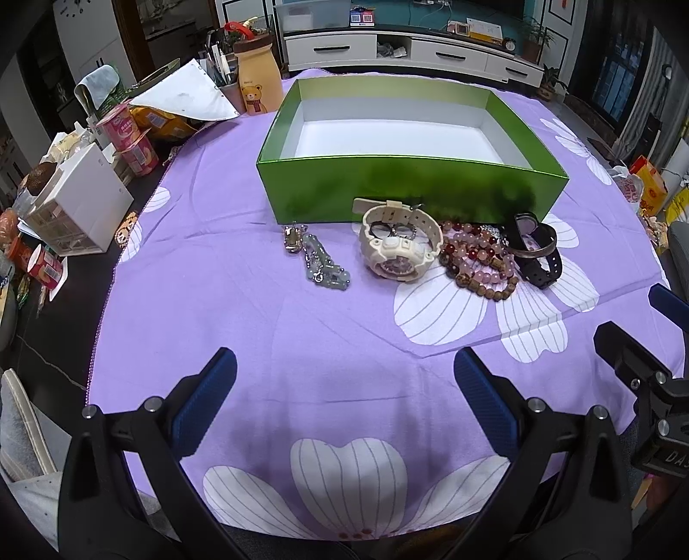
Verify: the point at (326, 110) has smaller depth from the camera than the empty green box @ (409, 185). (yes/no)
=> no
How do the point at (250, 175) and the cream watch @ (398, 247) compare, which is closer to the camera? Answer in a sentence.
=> Of the point at (250, 175) and the cream watch @ (398, 247), the shallower in depth is the cream watch @ (398, 247).
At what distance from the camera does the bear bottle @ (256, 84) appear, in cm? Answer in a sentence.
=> The range from the camera to the bear bottle @ (256, 84) is 32.2 cm.
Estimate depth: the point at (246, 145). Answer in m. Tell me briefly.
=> The point at (246, 145) is at a depth of 0.320 m.
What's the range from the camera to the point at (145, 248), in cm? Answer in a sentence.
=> The distance from the camera to the point at (145, 248) is 23.8 cm.
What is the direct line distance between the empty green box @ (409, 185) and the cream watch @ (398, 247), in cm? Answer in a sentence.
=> Taking depth into account, the empty green box @ (409, 185) and the cream watch @ (398, 247) are 5.8 cm apart.
